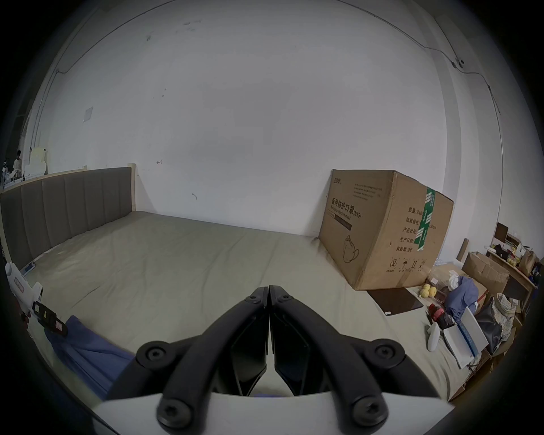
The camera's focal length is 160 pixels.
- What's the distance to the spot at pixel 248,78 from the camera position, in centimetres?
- 82.5 cm
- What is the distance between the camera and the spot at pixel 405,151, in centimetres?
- 97.3 cm
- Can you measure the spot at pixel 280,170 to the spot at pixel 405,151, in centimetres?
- 109.9 cm
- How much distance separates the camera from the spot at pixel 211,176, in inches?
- 39.7 in
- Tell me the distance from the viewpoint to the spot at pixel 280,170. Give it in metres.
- 1.016 m
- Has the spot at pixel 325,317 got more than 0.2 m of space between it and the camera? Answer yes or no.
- Yes
